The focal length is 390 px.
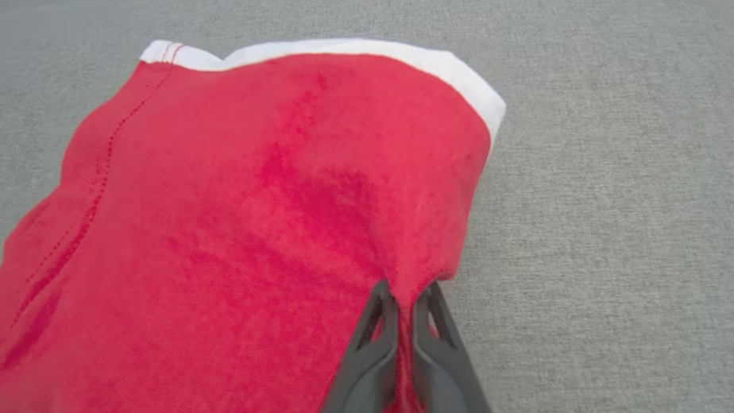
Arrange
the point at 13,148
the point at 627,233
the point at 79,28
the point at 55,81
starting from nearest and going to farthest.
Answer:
1. the point at 627,233
2. the point at 13,148
3. the point at 55,81
4. the point at 79,28

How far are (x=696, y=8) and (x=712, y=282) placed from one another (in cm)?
19.5

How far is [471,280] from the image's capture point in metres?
0.154

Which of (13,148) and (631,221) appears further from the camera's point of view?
(13,148)

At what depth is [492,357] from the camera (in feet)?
0.458

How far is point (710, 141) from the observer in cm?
18.1

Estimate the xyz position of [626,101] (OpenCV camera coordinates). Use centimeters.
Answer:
(13.7, -5.6, 19.9)

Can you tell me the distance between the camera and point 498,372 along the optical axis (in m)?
0.137

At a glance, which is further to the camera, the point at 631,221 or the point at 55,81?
the point at 55,81

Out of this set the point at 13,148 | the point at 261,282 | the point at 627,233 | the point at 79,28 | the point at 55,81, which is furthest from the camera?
the point at 79,28

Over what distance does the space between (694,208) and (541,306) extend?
89 millimetres

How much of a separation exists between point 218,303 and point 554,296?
122mm

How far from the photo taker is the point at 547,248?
16.0 centimetres

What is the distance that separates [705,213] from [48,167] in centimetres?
30.8

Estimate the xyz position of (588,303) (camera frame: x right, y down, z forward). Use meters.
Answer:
(0.087, 0.038, 0.147)

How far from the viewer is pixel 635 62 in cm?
21.4

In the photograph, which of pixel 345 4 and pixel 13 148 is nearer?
pixel 13 148

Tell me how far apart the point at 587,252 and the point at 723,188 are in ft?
0.256

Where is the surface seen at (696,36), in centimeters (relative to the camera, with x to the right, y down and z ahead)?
(20.0, -10.4, 22.3)

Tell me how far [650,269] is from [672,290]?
1.1 centimetres

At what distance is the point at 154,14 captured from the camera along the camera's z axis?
0.897ft

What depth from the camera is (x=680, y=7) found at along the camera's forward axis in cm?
23.8

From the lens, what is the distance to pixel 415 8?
0.254 meters
